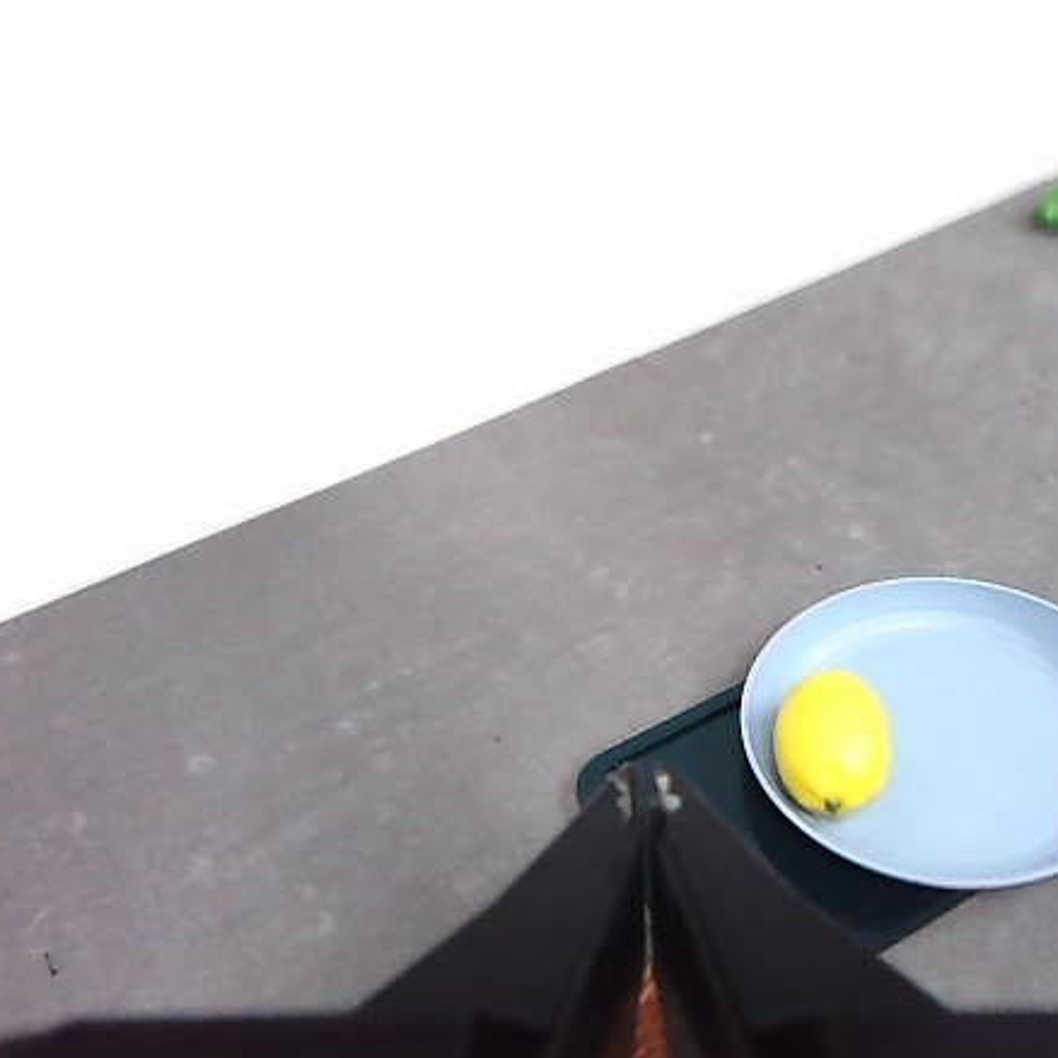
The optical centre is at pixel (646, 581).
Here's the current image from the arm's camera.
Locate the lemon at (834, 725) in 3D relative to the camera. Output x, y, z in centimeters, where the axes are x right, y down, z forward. (9.0, 6.9, 52.4)
